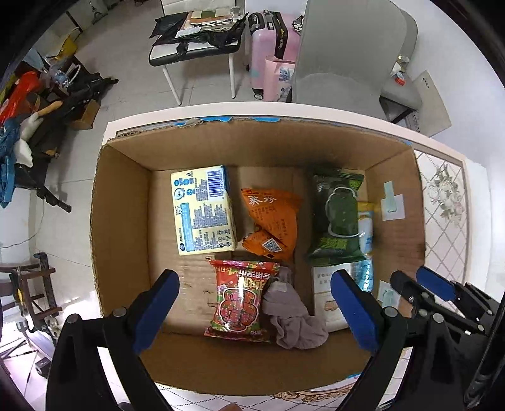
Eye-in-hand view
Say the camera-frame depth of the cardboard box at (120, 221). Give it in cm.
18.2
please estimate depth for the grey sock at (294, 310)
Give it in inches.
8.0
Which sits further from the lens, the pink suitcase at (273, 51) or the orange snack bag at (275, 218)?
pink suitcase
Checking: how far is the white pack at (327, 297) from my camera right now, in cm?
22.8
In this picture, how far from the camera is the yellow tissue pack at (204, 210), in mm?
199
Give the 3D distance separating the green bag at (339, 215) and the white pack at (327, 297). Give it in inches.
4.4
